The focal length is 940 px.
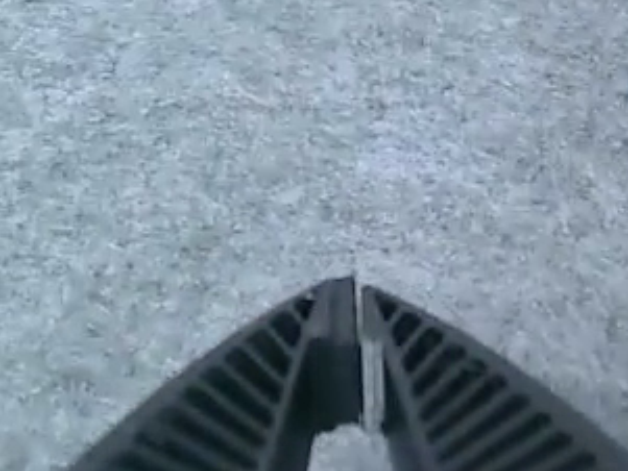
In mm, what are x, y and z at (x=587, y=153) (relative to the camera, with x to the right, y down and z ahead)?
(75, -22, 253)

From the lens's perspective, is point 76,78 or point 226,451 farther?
point 76,78

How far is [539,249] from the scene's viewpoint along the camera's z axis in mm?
234

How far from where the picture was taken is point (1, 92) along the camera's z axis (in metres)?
0.25

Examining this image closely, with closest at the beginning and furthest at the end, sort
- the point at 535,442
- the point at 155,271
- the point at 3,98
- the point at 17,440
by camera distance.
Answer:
the point at 535,442 < the point at 17,440 < the point at 155,271 < the point at 3,98

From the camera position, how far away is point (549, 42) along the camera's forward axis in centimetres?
27.7

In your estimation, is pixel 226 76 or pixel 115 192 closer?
pixel 115 192

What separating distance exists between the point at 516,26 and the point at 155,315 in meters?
0.14

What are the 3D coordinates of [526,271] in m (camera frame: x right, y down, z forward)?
(0.052, 0.009, 0.230)

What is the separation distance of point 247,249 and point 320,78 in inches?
2.37

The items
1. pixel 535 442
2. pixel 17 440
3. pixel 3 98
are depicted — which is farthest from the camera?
pixel 3 98

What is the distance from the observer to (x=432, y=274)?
0.748ft

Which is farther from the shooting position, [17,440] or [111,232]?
[111,232]

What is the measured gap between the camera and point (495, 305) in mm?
224

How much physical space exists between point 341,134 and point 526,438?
0.16 metres

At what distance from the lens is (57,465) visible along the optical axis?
7.81 inches

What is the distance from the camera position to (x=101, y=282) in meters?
0.22

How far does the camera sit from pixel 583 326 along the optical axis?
0.22 meters

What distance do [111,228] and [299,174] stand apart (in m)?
0.05

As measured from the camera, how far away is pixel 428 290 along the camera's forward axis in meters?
0.23

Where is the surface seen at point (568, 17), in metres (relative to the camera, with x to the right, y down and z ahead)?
(0.079, -0.068, 0.284)

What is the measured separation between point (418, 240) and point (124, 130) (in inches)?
3.19

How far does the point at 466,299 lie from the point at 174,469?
13.8 cm
